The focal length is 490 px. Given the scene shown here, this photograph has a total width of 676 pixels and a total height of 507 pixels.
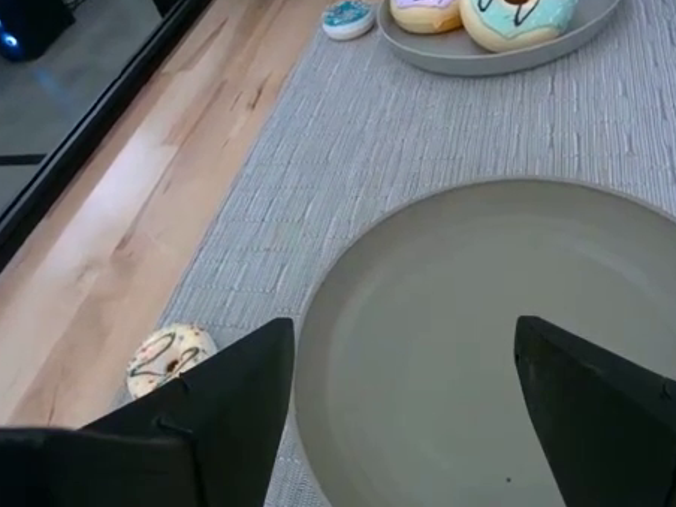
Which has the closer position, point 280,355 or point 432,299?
point 280,355

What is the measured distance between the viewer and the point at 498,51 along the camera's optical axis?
0.35 metres

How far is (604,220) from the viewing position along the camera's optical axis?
0.24 meters

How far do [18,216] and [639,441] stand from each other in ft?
1.47

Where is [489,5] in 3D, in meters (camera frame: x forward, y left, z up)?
(0.346, -0.110, 0.180)

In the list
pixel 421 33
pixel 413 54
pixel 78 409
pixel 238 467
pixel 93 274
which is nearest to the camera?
pixel 238 467

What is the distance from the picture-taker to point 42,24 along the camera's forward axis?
300.9cm

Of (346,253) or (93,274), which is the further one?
(93,274)

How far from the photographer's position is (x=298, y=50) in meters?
0.47

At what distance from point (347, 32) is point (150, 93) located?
208 mm

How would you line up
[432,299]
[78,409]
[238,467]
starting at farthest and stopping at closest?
1. [78,409]
2. [432,299]
3. [238,467]

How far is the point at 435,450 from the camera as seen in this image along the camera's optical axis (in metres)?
0.20

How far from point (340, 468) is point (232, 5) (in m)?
0.56

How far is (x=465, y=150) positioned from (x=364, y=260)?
0.11 meters

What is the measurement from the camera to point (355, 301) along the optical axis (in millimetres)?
259

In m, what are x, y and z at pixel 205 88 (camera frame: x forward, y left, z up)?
(0.469, 0.125, 0.156)

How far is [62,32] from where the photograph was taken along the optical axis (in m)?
3.13

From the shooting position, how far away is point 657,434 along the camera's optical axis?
59 mm

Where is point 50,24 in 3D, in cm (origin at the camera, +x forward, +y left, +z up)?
(305.1, 175.8, 140.0)

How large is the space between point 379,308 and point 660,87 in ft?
0.78

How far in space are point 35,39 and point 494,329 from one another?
3552mm

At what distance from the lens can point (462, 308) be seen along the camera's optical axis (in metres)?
0.24

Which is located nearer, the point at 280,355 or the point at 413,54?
the point at 280,355
